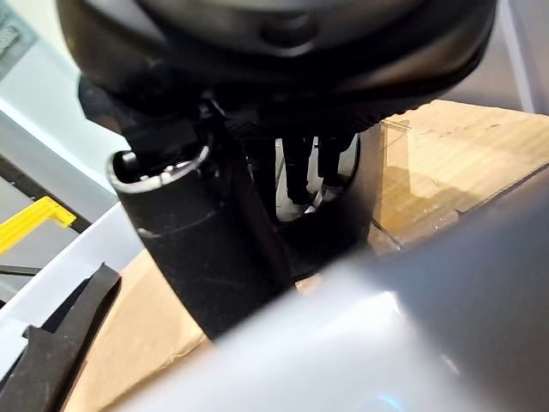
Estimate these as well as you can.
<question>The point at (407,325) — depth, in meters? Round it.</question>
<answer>0.10 m.</answer>
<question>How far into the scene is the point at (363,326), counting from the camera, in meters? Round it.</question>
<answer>0.10 m.</answer>
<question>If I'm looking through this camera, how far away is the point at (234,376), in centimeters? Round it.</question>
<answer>10 cm.</answer>
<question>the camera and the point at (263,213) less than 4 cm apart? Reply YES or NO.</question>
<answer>NO.</answer>
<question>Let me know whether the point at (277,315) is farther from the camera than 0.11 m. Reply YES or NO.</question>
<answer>NO.</answer>
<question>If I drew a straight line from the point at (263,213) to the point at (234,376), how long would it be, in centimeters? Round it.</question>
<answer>8 cm.</answer>
